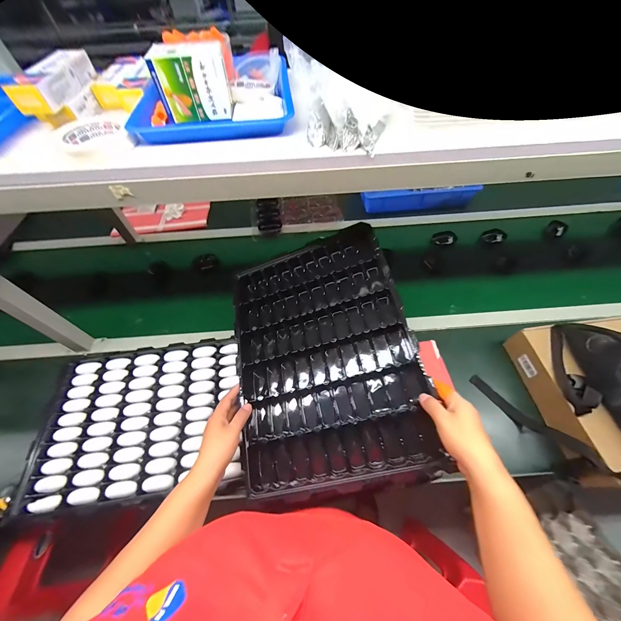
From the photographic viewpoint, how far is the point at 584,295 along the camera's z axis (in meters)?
0.78

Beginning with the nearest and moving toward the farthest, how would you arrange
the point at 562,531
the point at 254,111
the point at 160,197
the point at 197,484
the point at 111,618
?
1. the point at 111,618
2. the point at 197,484
3. the point at 254,111
4. the point at 160,197
5. the point at 562,531

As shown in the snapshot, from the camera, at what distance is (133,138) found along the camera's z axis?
414 mm

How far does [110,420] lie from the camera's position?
0.60 metres

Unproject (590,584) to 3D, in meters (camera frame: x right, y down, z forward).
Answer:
(0.923, 0.906, 0.879)

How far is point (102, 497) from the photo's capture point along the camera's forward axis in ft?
1.71

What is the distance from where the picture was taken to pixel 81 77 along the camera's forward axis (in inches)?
17.95

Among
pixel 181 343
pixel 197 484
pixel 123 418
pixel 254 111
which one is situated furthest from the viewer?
pixel 181 343

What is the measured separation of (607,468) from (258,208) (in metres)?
1.16

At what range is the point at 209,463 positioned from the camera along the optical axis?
1.295ft

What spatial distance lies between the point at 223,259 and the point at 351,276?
500 mm

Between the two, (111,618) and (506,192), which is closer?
(111,618)

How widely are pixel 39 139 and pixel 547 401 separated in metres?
1.20

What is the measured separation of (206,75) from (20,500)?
825 millimetres

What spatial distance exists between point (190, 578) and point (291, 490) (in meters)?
0.23

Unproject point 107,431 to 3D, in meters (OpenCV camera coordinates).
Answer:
(-0.449, 0.267, 0.587)

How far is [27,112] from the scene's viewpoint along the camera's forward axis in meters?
0.42

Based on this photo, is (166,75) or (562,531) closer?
(166,75)

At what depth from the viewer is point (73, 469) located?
21.48 inches

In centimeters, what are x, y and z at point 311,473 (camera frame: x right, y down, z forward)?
(0.1, 27.0, 44.1)

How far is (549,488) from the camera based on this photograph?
99.6 cm

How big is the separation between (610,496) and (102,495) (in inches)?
62.15
